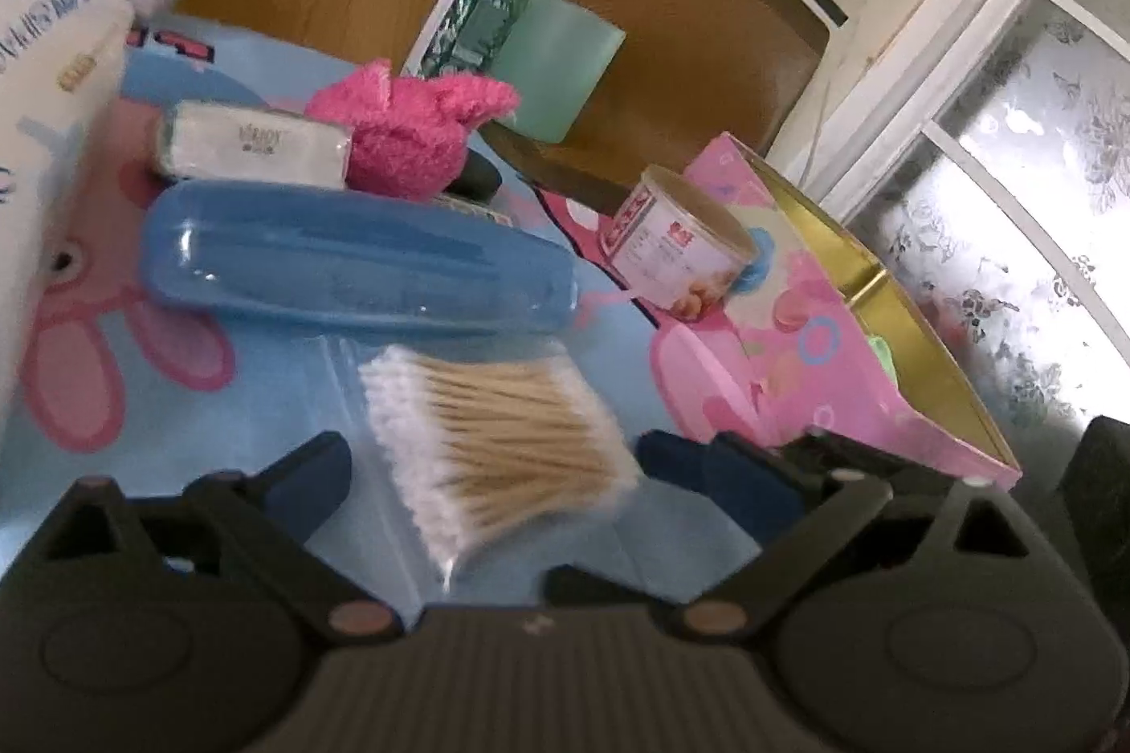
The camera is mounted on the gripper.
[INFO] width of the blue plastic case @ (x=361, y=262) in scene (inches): 1.4
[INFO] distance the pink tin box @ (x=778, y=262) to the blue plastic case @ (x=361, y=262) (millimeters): 276
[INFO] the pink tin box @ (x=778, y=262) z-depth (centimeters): 34.9
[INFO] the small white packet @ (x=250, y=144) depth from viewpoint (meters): 0.138
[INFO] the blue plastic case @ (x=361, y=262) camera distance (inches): 6.1
